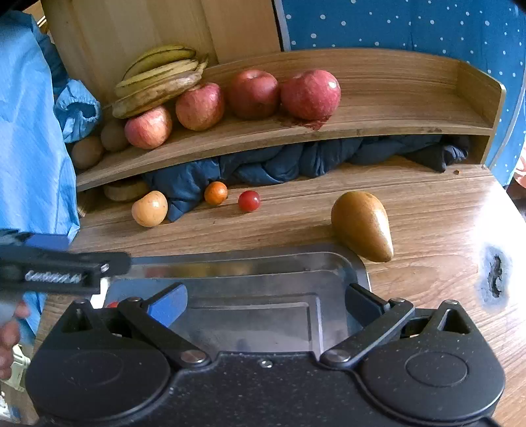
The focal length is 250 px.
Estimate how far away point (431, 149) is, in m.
0.262
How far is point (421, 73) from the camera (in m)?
0.258
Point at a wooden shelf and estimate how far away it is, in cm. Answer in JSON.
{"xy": [377, 124], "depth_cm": 24.1}
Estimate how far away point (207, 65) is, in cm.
28.1
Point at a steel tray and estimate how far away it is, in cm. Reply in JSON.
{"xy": [249, 269], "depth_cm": 22.8}
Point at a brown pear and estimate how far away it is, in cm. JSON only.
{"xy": [361, 226], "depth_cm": 19.5}
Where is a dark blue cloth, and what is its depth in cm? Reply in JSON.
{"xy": [296, 161], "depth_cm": 29.0}
